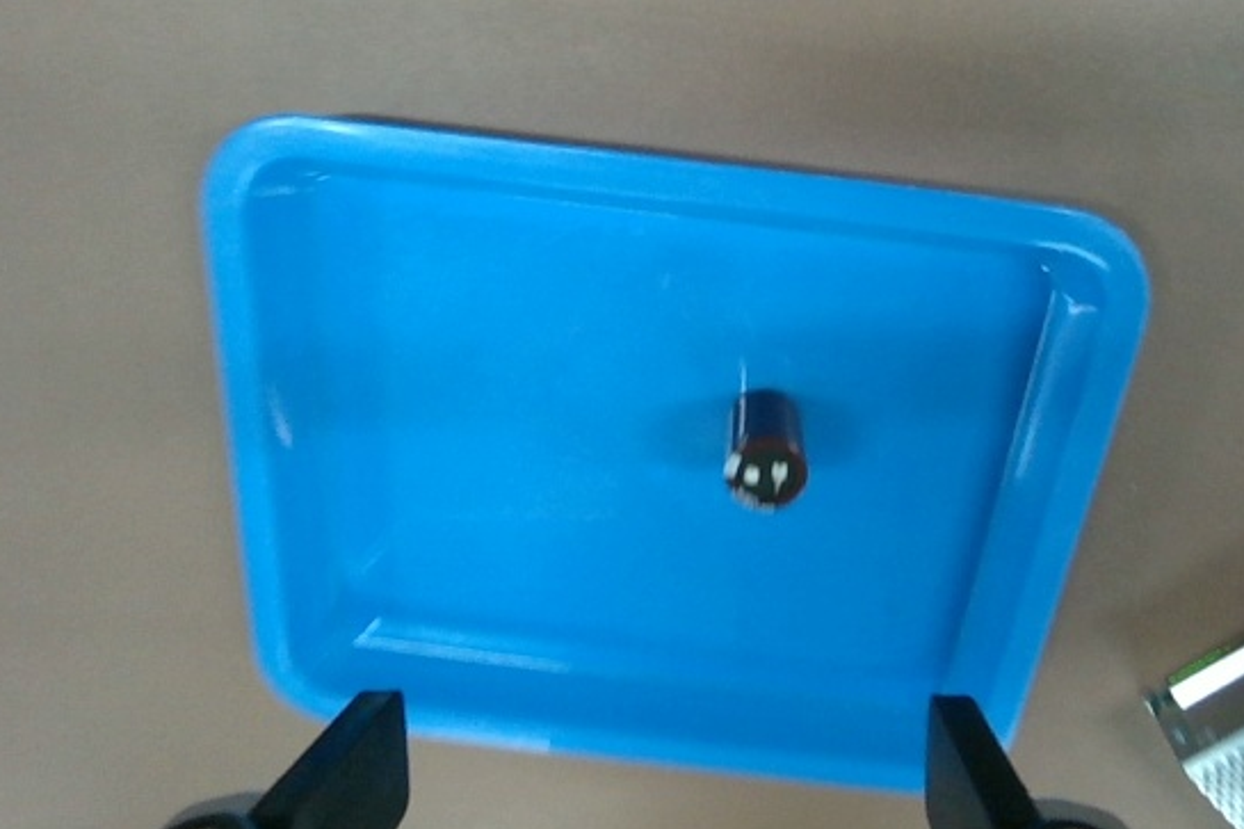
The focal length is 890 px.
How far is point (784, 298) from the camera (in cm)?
33.9
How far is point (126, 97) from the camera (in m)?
0.316
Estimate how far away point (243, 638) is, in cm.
41.0
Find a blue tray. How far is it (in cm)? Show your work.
Location: (494, 341)
Edges: (226, 409), (1083, 509)
Apparent size = sqrt((1083 - 226)^2 + (509 - 409)^2) = 863 px
True size: about 33.2 cm
Depth = focal length * true size / apparent size = 890 * 33.2 / 863 = 34.2 cm
